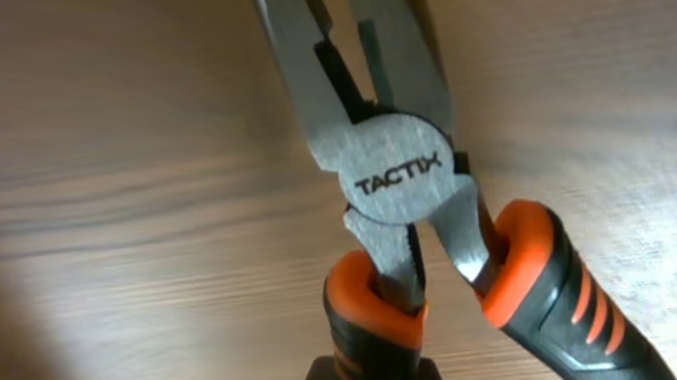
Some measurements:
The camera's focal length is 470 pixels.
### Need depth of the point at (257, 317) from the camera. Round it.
0.19m

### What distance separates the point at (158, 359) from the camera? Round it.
0.21m

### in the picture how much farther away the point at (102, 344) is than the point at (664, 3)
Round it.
0.10m

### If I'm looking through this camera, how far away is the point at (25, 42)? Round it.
0.16m

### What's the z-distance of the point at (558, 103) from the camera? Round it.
0.13m

